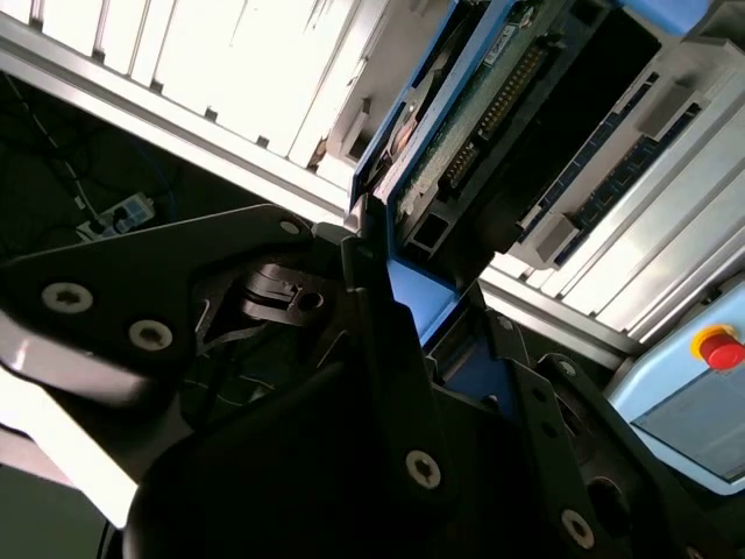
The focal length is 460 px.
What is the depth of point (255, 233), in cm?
10.2
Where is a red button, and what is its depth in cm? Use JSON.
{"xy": [723, 352], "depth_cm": 36.4}
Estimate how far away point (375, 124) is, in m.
0.314
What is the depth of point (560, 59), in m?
0.106
